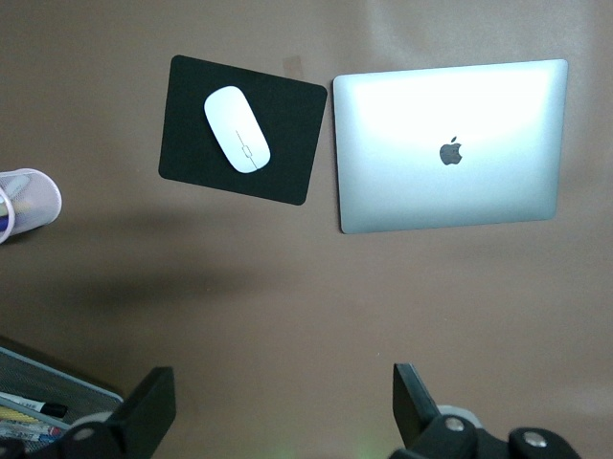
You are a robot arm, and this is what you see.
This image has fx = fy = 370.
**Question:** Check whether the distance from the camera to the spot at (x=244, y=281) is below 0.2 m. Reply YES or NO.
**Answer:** NO

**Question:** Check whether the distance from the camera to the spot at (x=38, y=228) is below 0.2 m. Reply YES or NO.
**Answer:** NO

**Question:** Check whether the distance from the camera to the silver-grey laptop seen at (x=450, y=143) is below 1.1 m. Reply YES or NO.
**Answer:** YES

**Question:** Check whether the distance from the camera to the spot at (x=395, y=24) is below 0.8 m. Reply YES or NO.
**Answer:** YES

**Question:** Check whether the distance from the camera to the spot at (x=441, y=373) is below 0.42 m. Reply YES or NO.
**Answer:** NO

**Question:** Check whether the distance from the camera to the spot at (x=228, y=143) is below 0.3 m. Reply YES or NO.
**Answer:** NO

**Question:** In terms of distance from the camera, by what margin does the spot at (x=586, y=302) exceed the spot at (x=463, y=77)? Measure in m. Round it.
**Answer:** Depth difference is 0.08 m.

